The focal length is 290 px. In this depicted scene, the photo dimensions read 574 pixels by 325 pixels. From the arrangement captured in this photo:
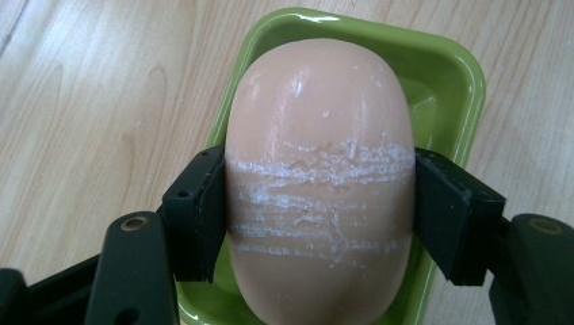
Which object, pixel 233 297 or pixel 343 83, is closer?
pixel 343 83

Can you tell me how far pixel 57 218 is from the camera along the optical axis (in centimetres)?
16.3

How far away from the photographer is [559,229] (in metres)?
0.063

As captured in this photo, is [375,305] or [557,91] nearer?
[375,305]

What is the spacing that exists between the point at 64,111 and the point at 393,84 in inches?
7.30

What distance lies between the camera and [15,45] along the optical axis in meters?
0.184

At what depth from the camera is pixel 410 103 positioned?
13.5 centimetres

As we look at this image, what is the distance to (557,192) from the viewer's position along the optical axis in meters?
0.123

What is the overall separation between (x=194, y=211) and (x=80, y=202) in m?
0.136

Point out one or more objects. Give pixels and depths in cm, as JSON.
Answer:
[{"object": "peach-coloured oval soap bar", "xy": [318, 176], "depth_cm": 7.1}, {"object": "small green dish", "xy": [447, 75], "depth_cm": 11.1}]

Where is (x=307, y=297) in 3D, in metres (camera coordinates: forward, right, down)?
(0.074, 0.005, 0.034)

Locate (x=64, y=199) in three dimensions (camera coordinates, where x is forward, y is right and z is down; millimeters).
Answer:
(164, -125, 21)

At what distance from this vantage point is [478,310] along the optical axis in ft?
0.401

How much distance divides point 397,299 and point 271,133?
0.263 ft

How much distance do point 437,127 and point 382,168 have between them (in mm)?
62

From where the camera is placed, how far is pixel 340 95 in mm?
71

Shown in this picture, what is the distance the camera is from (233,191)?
0.077 metres
